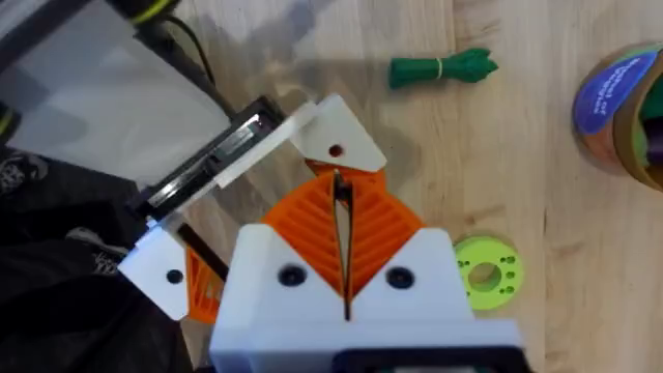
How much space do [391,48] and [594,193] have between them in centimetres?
28.1

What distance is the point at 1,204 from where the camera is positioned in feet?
3.823

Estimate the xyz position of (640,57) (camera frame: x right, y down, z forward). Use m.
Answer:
(0.266, -0.106, 0.331)

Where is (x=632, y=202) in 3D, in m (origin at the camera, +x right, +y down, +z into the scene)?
(0.336, 0.028, 0.430)

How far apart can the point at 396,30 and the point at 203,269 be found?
287 millimetres

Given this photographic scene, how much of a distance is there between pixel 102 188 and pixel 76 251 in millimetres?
203

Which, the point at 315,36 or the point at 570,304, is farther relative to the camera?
the point at 570,304

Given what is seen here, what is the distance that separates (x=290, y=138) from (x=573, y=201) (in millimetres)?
363

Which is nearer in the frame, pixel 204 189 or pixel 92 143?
pixel 92 143

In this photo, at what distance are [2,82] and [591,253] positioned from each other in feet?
1.753

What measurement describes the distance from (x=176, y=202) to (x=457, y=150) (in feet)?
0.975

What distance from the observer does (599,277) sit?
0.456 m

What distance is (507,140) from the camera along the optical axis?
1.345 feet

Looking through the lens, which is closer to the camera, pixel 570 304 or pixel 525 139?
pixel 525 139

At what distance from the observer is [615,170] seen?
42.0cm

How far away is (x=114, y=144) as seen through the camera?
0.166m

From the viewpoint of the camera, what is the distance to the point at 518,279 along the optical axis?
0.434 meters

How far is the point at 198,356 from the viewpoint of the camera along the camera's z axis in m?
0.481

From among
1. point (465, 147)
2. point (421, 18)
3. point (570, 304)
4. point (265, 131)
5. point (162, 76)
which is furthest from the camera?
point (570, 304)

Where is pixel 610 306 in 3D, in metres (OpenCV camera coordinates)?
(0.338, 0.158, 0.467)

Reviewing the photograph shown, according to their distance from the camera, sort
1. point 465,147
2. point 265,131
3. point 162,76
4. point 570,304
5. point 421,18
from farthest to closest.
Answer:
point 570,304 → point 465,147 → point 421,18 → point 265,131 → point 162,76

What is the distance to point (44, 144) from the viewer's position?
0.470 ft

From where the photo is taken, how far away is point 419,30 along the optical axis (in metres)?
0.381
